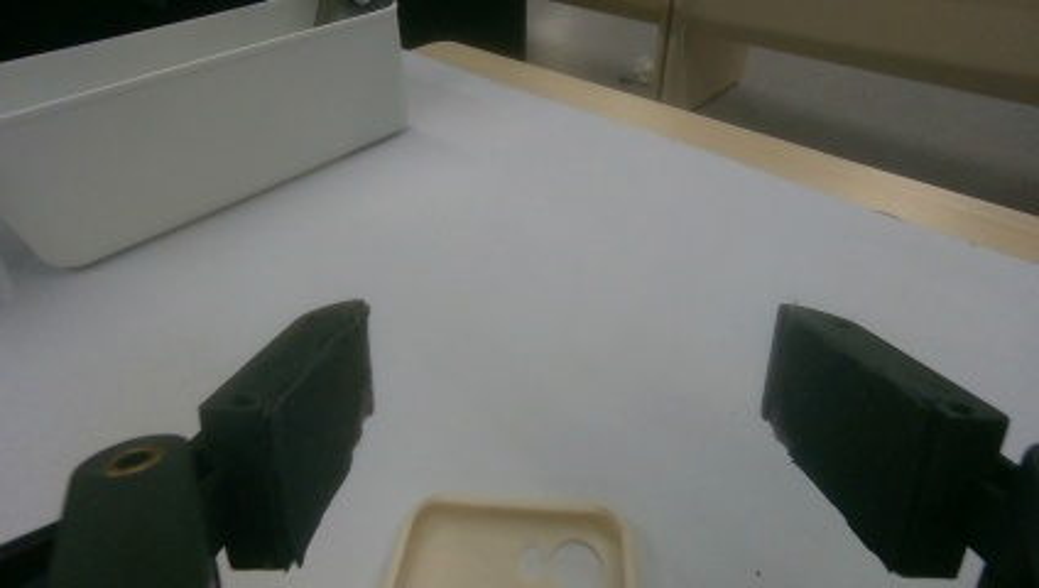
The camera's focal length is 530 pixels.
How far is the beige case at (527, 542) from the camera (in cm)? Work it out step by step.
True size ≈ 8.2 cm
Edges: (400, 542), (630, 542)
Apparent size = 630 − 400 = 230 px
Distance = focal length × true size ÷ apparent size = 530 × 8.2 ÷ 230 = 18.9 cm
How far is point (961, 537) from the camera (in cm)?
6.6
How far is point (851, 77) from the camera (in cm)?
219.4
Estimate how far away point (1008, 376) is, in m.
0.23
